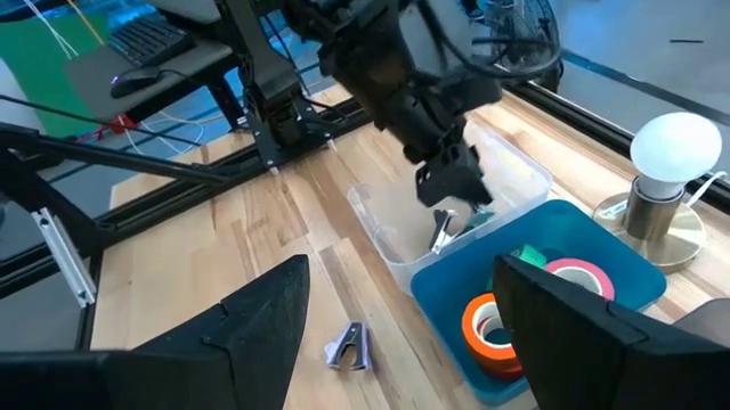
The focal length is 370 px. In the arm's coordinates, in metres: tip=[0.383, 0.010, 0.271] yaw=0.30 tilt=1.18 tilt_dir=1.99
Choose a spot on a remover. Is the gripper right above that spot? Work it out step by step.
Remover: pixel (446, 229)
Spot straight below the gripper: below the image
Offset right in the image ≈ 0.006 m
Offset up in the image ≈ 0.234 m
Image right, in the arm's axes = (cos(yaw), sin(yaw)) = (cos(0.30), sin(0.30)) = (0.955, 0.296)
Image up, in the arm's axes = (-sin(yaw), cos(yaw)) = (-0.296, 0.955)
Move = offset right × image right + offset up × image up = 0.006 × (0.955, 0.296) + 0.234 × (-0.296, 0.955) = (-0.064, 0.225) m
Goal = tip + move = (0.383, 0.010) + (-0.064, 0.225) = (0.319, 0.235) m
Length of the move = √((-0.064)² + 0.225²) = 0.234 m
Lined up (within 0.02 m)? 0.234 ≥ 0.02, so no
